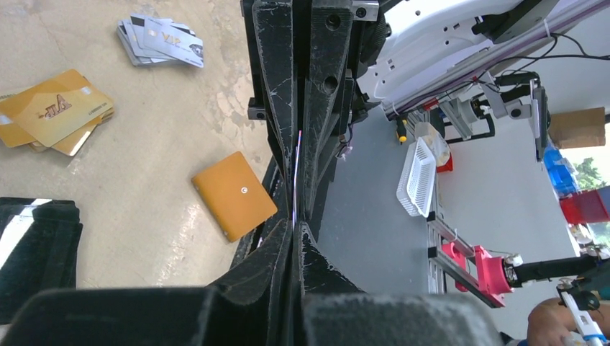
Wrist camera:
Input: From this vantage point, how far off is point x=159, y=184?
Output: 38.8 cm
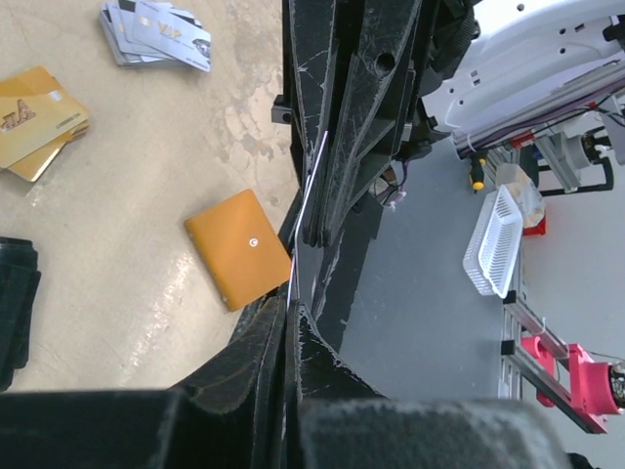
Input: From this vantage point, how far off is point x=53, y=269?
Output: 33.2 cm
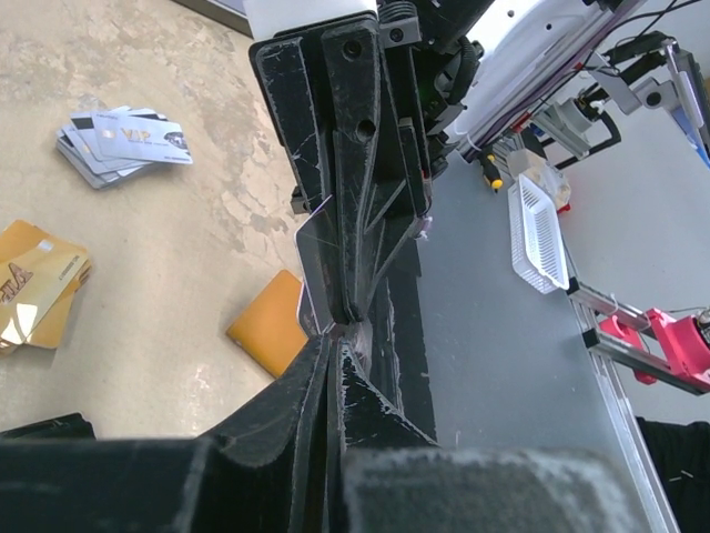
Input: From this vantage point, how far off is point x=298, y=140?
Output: 21.2 cm
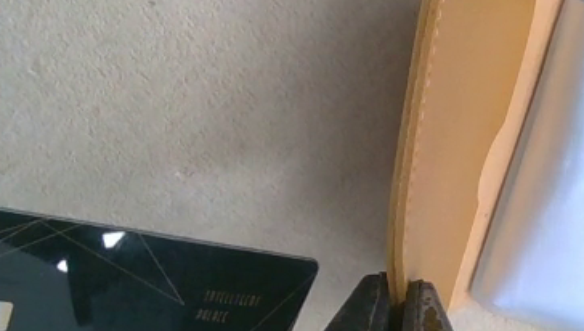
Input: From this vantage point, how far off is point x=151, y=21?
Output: 15.3 cm
